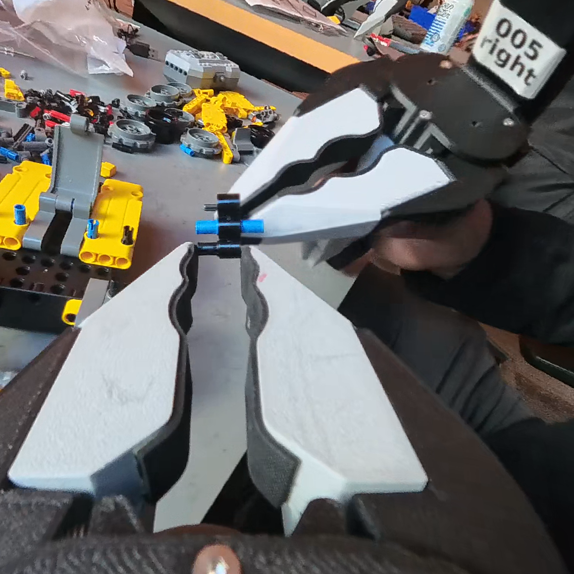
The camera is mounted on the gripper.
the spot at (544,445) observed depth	27.2 centimeters
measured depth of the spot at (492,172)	20.1 centimeters
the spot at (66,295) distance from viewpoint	15.8 centimeters
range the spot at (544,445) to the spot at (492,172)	17.2 centimeters
